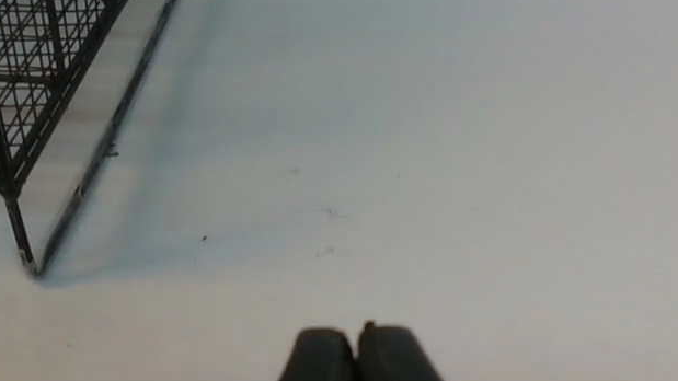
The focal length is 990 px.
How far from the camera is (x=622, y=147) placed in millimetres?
436

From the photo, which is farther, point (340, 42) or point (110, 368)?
point (340, 42)

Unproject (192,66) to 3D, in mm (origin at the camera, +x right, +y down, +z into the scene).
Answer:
(-73, -62, 490)

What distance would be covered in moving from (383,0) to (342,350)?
452mm

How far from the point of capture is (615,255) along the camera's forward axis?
1.251 feet

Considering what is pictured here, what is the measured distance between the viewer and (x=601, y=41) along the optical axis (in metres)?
0.510

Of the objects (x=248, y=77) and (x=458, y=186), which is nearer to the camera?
(x=458, y=186)

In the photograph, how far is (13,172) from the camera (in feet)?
1.131

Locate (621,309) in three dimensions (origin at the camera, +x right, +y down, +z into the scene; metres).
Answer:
(0.101, 0.042, 0.359)

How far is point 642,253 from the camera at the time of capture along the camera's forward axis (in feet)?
1.255

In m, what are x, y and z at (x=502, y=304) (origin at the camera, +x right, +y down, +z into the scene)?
(0.059, 0.041, 0.361)

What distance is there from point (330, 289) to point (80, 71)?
136 millimetres

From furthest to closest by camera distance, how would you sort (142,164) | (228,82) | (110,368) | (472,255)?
(228,82) → (142,164) → (472,255) → (110,368)

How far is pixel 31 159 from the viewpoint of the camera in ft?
1.164

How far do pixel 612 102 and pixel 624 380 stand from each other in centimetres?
17.1

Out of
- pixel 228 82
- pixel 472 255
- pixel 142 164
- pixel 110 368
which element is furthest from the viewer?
pixel 228 82

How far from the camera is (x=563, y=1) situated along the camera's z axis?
54.3cm

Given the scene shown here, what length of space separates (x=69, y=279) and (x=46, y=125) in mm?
58

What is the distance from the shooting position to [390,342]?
11.0 cm

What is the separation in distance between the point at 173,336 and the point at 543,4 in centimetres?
29.9

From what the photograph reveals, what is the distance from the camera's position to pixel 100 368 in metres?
0.336

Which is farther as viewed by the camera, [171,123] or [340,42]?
[340,42]

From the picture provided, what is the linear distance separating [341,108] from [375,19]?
88 millimetres
